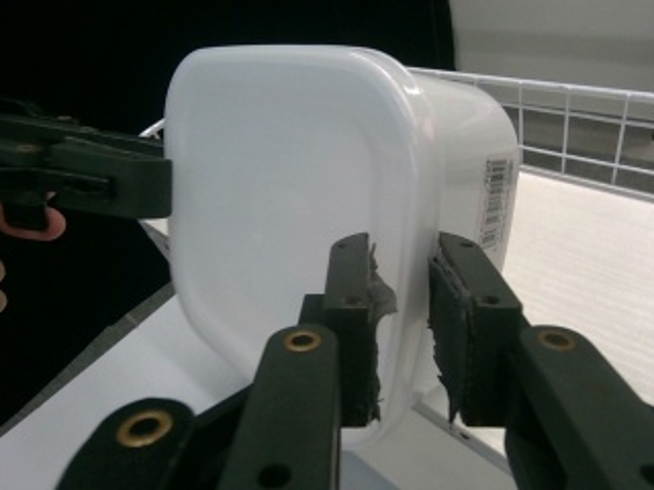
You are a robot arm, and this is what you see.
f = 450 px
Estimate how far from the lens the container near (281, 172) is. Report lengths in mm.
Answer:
154 mm
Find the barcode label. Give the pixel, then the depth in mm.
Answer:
(497, 205), 149 mm
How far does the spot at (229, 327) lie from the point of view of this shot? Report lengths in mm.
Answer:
199 mm
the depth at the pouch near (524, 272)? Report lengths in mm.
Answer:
No pouch in this image
